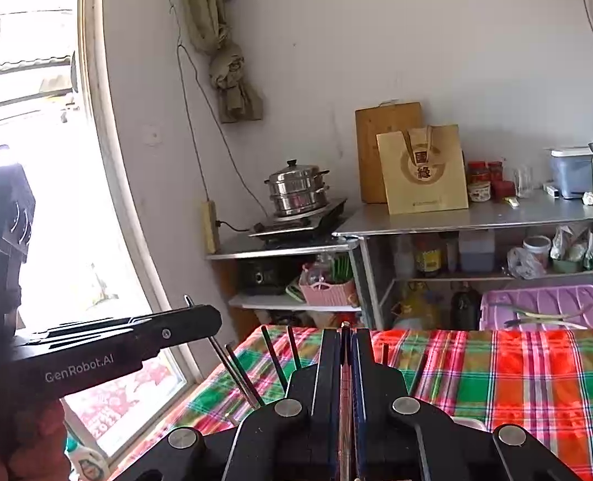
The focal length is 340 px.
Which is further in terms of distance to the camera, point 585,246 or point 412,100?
point 412,100

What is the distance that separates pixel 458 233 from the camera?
1322mm

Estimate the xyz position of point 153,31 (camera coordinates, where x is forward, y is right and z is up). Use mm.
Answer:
(1232, -681, 940)

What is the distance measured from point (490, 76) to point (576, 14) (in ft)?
1.800

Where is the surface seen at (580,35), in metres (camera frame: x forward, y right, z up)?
(0.841, 1.138, 0.901)

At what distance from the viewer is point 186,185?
1.445 metres

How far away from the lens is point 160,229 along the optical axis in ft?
4.408

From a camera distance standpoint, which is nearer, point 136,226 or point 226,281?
point 136,226

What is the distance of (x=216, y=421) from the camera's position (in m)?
0.466

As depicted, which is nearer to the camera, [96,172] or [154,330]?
[154,330]

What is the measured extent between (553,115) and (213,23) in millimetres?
1600

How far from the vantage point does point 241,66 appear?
5.256 ft

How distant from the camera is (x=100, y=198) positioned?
1.283 m

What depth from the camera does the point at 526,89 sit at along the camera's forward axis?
107.2 centimetres

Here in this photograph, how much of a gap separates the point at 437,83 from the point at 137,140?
50.36 inches

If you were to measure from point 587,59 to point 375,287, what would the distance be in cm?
136.4

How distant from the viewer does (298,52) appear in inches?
59.30

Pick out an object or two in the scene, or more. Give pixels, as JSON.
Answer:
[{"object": "thin upright utensil", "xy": [344, 436]}]
